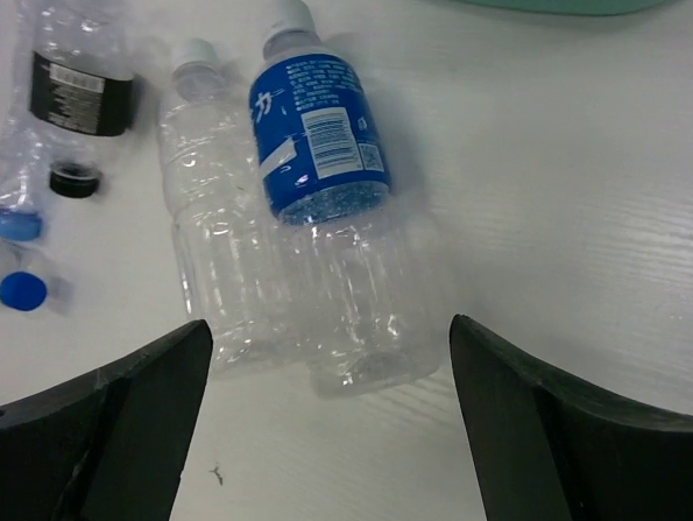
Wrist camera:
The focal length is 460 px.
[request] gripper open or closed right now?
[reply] Open
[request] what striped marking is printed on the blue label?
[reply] A barcode
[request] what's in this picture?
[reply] Several clear plastic bottles, one with a blue label and one with a black label, lie on a pale surface, with two dark gripper fingers spread apart at the bottom and part of a green object at the top edge.
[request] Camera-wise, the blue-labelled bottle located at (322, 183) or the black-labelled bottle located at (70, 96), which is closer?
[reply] the blue-labelled bottle
